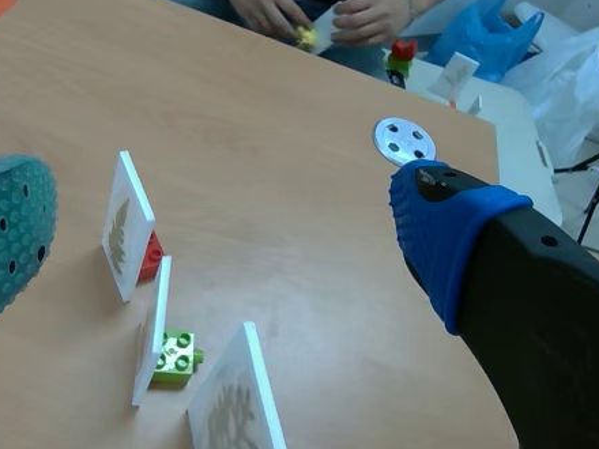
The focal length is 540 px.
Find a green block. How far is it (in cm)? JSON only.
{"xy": [179, 359], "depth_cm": 37.8}
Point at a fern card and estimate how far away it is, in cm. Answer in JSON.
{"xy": [127, 229], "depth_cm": 37.1}
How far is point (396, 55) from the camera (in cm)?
162.2
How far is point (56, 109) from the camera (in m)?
0.51
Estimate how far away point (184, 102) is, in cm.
56.9
